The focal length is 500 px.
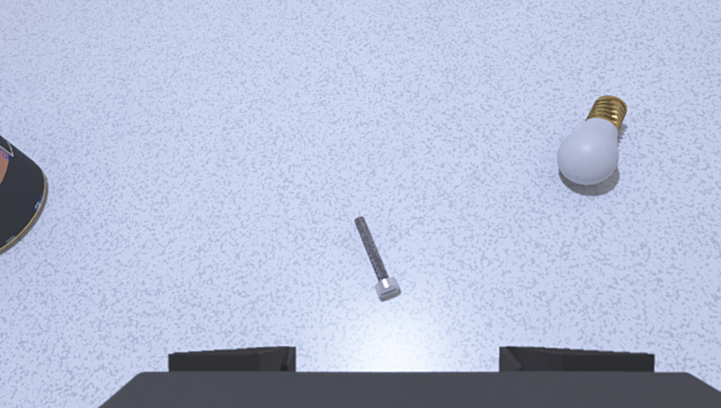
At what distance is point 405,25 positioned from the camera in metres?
0.334

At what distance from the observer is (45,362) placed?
25.6 centimetres

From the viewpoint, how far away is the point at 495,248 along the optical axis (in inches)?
9.79

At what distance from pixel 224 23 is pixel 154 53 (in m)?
0.055

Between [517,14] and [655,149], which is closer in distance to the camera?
[655,149]

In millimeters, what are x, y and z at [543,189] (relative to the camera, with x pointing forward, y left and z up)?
(260, -95, 7)

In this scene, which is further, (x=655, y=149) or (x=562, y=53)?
(x=562, y=53)

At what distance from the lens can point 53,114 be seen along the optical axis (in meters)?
0.344

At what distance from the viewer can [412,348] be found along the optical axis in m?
0.231

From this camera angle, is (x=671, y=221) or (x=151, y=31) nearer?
(x=671, y=221)

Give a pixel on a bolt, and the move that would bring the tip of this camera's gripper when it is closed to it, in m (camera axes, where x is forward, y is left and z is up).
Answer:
(376, 261), offset (0.096, 0.003, 0.022)

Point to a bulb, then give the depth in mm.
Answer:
(593, 143), 237 mm

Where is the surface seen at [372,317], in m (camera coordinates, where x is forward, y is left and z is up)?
(0.241, -0.006, -0.055)

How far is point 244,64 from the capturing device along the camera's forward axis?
1.114 feet

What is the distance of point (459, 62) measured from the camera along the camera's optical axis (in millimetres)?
311

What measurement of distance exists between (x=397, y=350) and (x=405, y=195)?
8.3 cm

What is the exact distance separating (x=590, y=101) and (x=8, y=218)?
336mm

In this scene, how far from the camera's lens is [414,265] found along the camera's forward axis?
0.823 ft

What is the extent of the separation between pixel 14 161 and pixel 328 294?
0.199 metres
